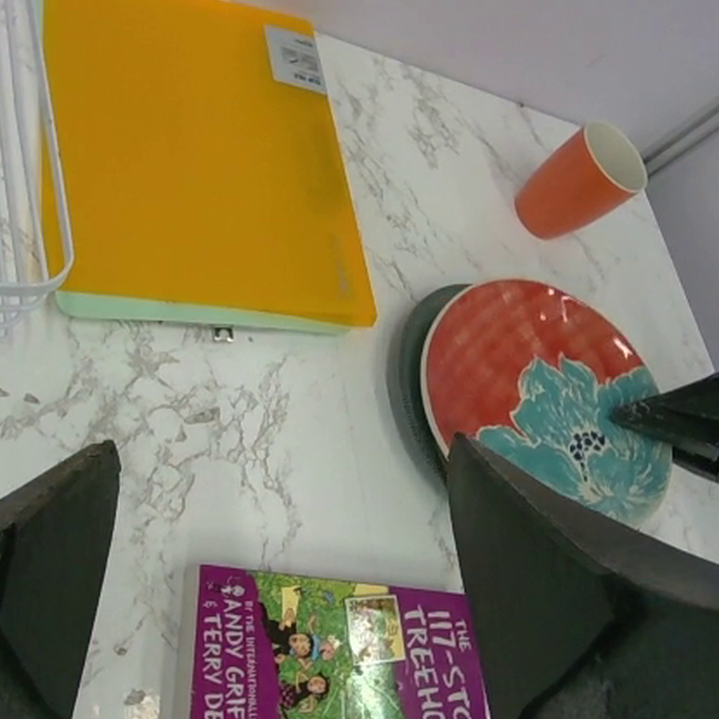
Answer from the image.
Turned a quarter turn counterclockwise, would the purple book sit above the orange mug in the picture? No
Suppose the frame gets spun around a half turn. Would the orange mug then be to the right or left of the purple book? Left
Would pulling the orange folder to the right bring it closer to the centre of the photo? Yes
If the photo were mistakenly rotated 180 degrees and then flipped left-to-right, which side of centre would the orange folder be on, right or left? Left
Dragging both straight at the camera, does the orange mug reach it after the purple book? Yes
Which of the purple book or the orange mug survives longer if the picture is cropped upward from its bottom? The orange mug
